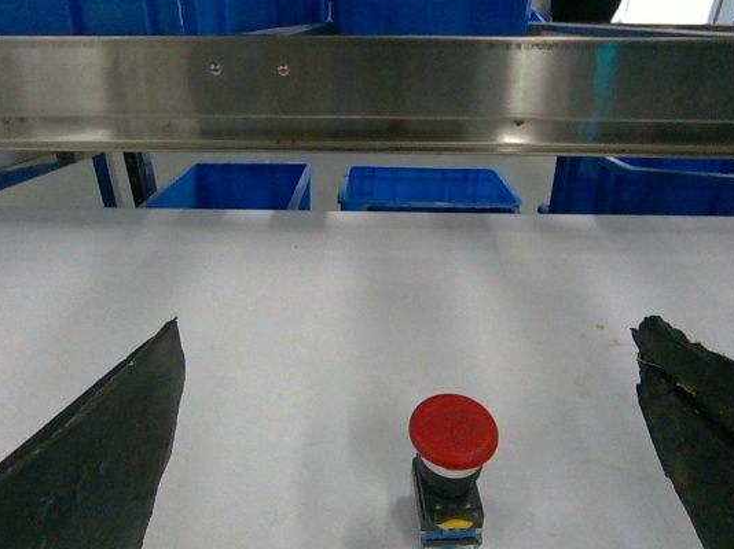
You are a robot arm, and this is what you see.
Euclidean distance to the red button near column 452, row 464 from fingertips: 15 cm.
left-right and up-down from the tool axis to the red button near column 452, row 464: 3 cm right, then 13 cm down.
